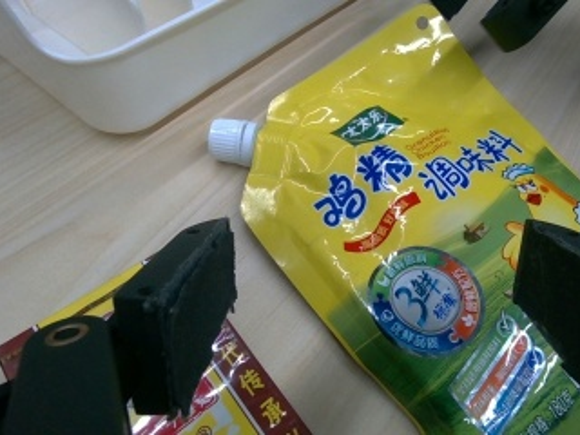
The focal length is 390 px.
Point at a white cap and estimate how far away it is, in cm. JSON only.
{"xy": [232, 133], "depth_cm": 17.7}
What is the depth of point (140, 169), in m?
0.185
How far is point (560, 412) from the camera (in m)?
0.129
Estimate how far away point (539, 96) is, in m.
0.242
